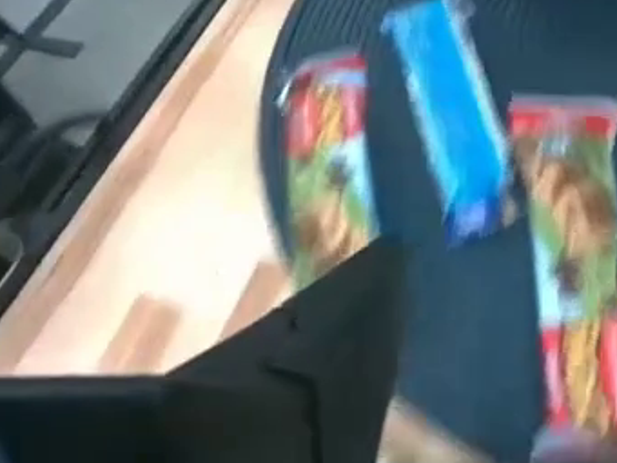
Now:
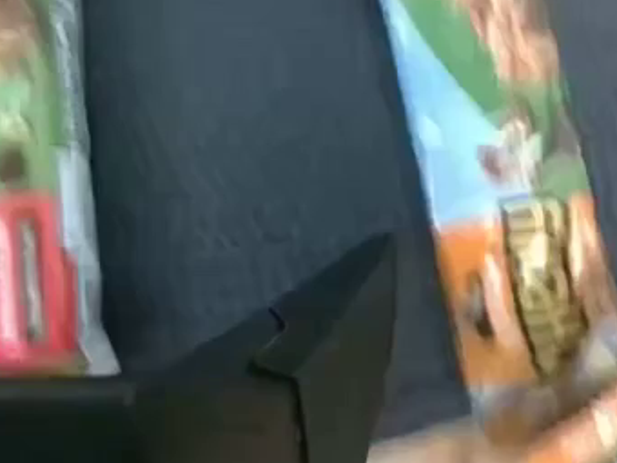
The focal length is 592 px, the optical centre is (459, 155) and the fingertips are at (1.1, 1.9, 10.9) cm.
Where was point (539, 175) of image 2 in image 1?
out of view
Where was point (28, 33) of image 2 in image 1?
[611, 229]
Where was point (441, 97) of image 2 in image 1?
out of view
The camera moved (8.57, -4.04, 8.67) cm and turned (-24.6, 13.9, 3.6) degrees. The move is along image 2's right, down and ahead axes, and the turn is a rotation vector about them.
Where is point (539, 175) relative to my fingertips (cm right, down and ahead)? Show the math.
Same point in image 1: out of view, so can't triangulate
Estimated depth ≈ 11.6 cm
Right of the camera = (x - centre x) * depth / focal length = (539 - 459) * 11.6 / 592 = 1.6 cm
Down from the camera = (y - centre y) * depth / focal length = (175 - 155) * 11.6 / 592 = 0.4 cm
From the fingertips = (right, down, depth) - fingertips = (1.6, 0.4, 11.6) - (1.1, 1.9, 10.9) = (0.5, -1.5, 0.7) cm
Would the fingertips close on that exact spot? maybe
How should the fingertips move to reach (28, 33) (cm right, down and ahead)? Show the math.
Same point in image 1: (611, 229)
Lens distortion: small
With the camera's turn undone = (611, 229) rotated by (24.6, -13.9, -3.6) degrees = (461, -36)
Shift in x = 461 - 28 = 433 px
Pixels from centre = 461 - 459 = 2 px
Depth = (focal length * move right - pixels from centre * move ahead) / shift = (592 * 8.57 - 2 * 8.67) / 433 = (5073.44 - 17.34) / 433 = 5056.1 / 433 = 11.7 cm
Right of the camera = (x - centre x) * depth / focal length = (28 - 459) * 11.7 / 592 = -8.5 cm
Down from the camera = (y - centre y) * depth / focal length = (33 - 155) * 11.7 / 592 = -2.4 cm
From the fingertips = (right, down, depth) - fingertips = (-8.5, -2.4, 11.7) - (1.1, 1.9, 10.9) = (-9.6, -4.3, 0.8) cm
Would the fingertips close on that exact spot? no
